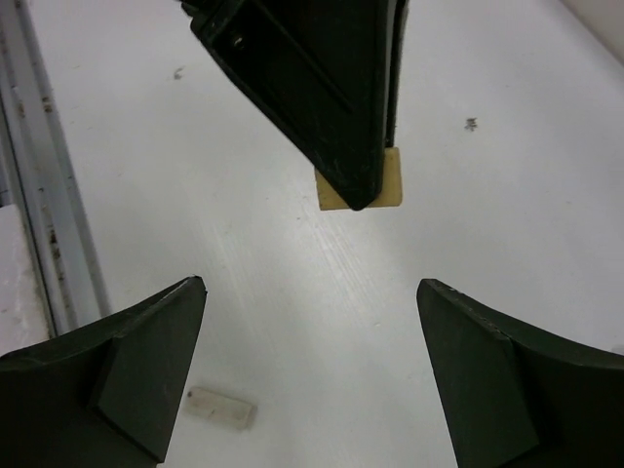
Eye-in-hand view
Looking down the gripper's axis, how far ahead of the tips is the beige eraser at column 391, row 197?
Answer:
about 24 millimetres
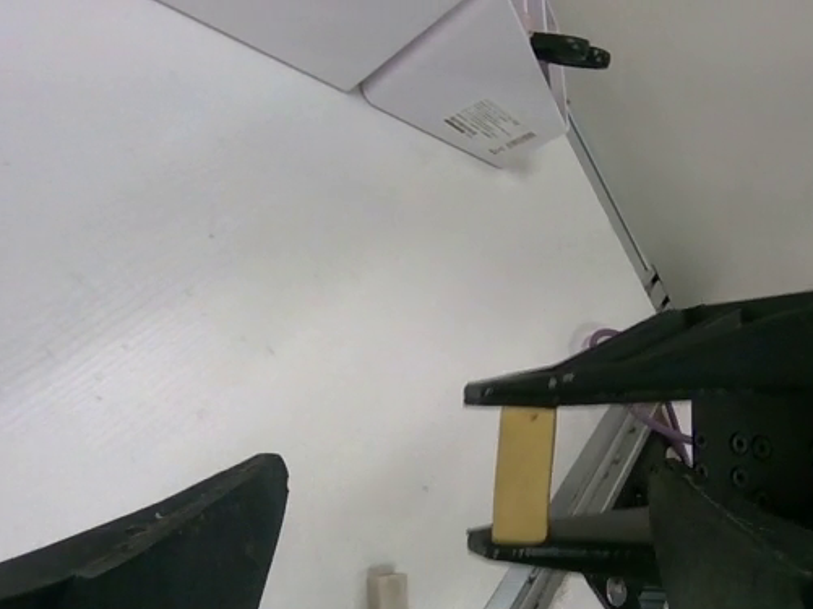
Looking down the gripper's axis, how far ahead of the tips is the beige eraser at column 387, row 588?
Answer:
about 64 millimetres
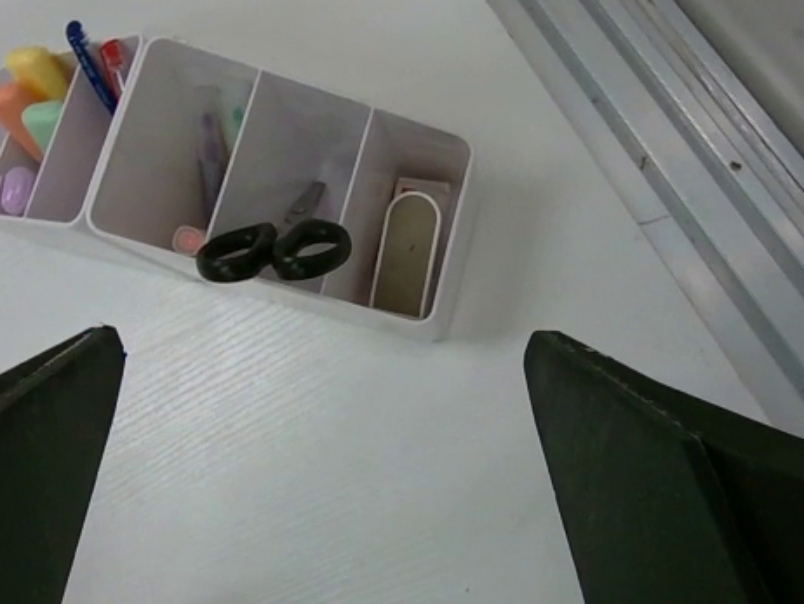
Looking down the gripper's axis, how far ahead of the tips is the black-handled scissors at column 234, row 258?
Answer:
about 94 millimetres
